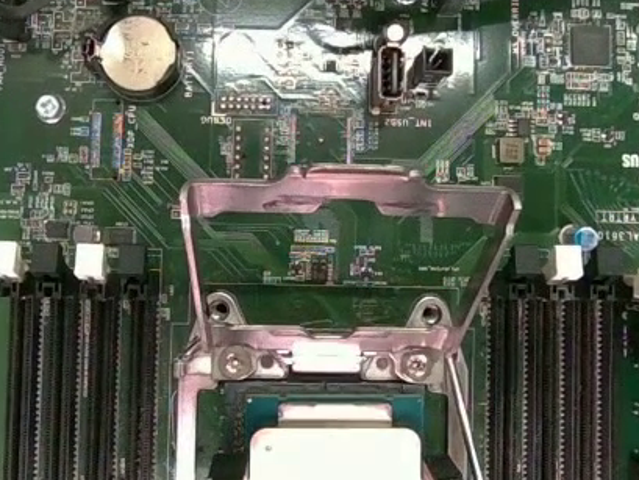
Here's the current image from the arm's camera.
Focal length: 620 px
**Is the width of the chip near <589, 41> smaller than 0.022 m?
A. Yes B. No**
A

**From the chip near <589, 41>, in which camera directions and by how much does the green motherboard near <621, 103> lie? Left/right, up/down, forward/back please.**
right 0.008 m; down 0.017 m; back 0.001 m

